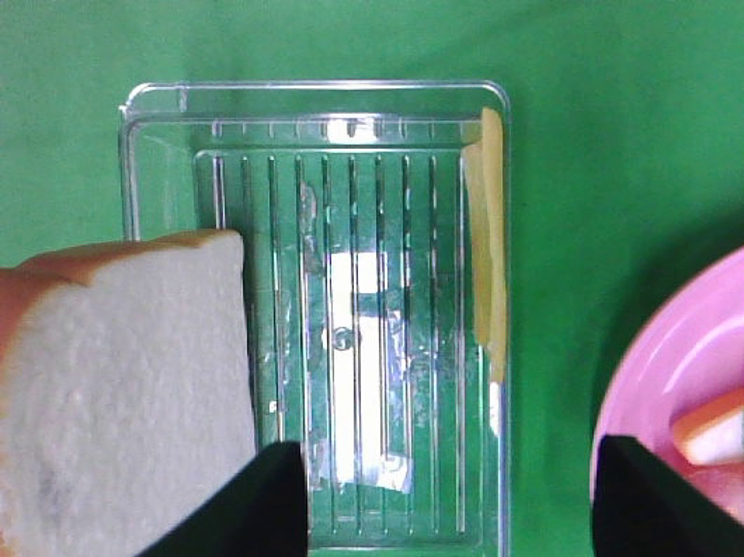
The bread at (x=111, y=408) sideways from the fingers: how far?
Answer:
left 9.3 centimetres
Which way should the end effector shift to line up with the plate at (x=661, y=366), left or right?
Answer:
right
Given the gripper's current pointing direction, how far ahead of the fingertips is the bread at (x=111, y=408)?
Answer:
~7.3 centimetres
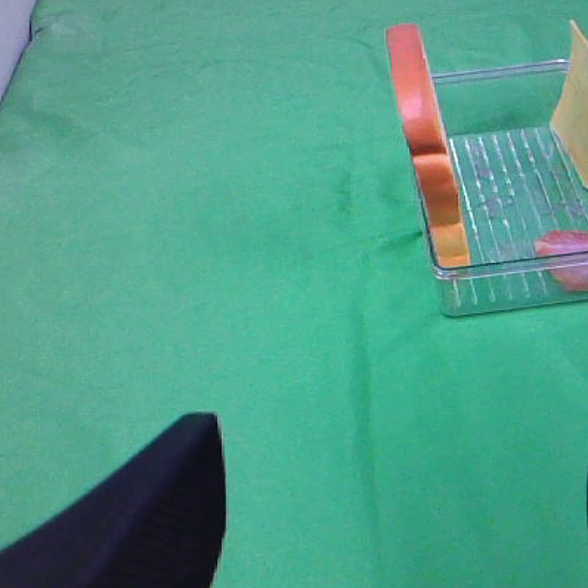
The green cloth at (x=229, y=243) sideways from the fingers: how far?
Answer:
left 11.3 centimetres
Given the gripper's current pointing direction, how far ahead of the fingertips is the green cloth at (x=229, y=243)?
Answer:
~36.9 centimetres
